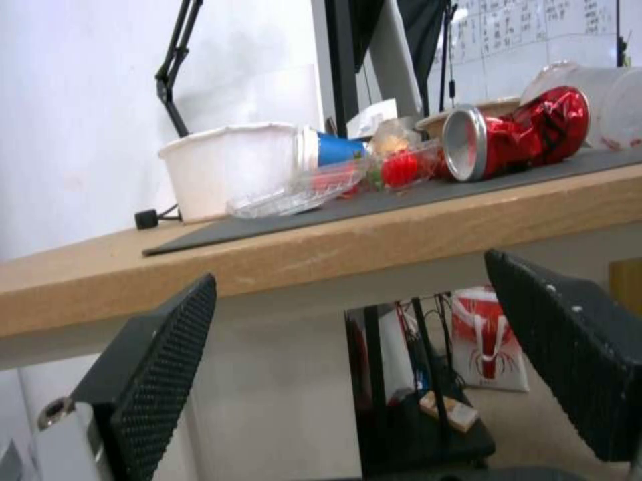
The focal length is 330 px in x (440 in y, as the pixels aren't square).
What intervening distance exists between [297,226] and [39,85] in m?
0.966

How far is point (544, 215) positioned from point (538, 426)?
125.9cm

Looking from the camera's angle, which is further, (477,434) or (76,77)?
(477,434)

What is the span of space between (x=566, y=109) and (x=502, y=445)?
1.073 m

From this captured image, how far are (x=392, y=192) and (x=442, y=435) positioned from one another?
96.2cm

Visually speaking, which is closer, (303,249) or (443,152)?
(303,249)

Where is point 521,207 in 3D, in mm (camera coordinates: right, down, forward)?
(107, -16, 176)

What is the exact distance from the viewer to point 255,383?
2.950 feet

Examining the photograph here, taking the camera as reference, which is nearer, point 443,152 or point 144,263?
point 144,263

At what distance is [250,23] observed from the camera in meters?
0.788

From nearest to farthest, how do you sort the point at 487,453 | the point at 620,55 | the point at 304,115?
the point at 304,115 < the point at 487,453 < the point at 620,55

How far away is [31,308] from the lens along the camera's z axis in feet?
0.612

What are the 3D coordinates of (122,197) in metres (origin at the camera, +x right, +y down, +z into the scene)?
(-0.523, -0.098, 0.840)

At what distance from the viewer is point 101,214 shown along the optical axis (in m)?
0.845

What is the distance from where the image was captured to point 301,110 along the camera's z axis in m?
0.763

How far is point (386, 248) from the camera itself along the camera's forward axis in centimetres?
18.1

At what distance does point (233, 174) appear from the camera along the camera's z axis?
446mm

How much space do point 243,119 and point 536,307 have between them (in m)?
0.804

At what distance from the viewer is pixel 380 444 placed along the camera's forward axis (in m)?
1.066

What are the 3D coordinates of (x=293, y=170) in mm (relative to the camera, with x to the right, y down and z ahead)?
(-46, -89, 507)

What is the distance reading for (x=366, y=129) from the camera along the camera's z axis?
0.752 meters

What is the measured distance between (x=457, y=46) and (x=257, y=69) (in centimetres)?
217.6

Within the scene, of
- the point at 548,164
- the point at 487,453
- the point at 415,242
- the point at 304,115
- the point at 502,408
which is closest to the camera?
the point at 415,242
